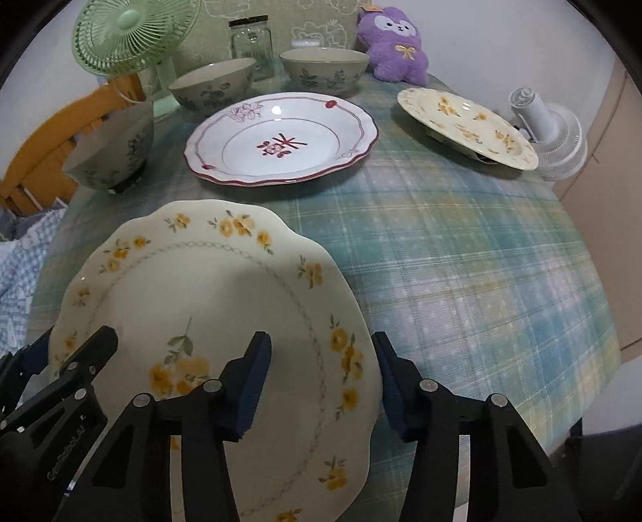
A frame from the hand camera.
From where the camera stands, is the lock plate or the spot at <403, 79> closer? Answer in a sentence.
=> I can't see the lock plate here.
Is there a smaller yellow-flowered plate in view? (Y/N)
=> Y
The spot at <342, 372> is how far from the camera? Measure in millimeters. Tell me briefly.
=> Maybe 102 mm.
